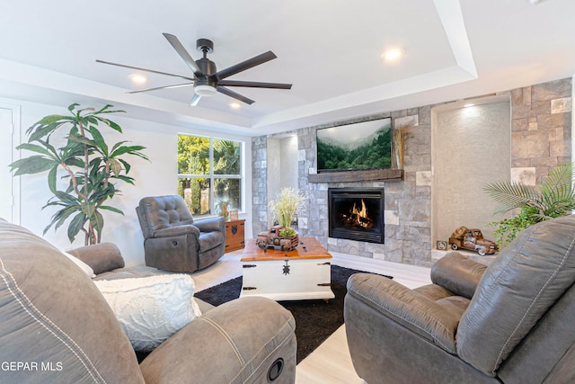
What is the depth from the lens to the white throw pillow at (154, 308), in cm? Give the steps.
Edge pixels: (95, 284), (195, 284)
Actual size across the line of sight ≈ 33.7 cm
Size in the image = 195 - 95 = 100 px
Focal length ≈ 260 px
Distance from the camera = focal length * actual size / size in the image = 260 * 33.7 / 100 = 87.6 cm
